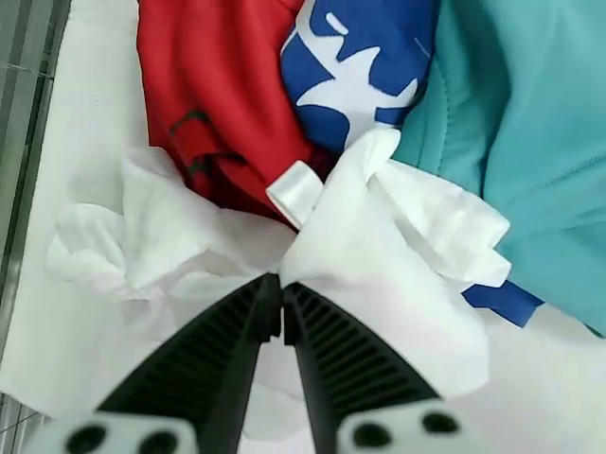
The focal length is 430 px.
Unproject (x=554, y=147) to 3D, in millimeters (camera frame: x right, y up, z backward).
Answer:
(90, 29, -154)

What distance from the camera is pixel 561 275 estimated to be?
0.17 metres

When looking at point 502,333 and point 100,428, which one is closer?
point 100,428

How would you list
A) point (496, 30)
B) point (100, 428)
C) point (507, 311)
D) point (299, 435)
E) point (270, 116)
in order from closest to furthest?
point (100, 428), point (496, 30), point (270, 116), point (507, 311), point (299, 435)

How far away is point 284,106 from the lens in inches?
6.28

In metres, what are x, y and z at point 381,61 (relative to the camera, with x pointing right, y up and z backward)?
(0.028, 0.058, -0.152)

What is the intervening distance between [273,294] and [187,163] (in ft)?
0.29

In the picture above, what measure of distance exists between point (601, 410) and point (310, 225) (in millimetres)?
186

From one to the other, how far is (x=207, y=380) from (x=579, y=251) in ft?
0.50

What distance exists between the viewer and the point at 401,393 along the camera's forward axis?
0.09 m

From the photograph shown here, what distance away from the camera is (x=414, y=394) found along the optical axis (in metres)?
0.08

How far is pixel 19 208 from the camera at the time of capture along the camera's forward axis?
31.4cm

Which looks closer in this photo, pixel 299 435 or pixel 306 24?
pixel 306 24

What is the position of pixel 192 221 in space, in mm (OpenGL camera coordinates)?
(-50, 2, -195)

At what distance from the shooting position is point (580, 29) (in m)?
0.14

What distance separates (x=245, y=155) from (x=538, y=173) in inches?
4.28

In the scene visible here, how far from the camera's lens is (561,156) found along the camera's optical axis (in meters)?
0.15

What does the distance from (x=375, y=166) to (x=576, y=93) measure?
7.1cm

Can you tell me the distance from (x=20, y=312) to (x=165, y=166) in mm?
193

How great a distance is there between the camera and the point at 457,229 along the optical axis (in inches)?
6.23

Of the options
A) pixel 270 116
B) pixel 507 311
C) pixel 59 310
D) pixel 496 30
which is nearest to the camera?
pixel 496 30

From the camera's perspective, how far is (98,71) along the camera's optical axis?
278 mm

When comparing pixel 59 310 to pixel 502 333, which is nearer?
pixel 502 333
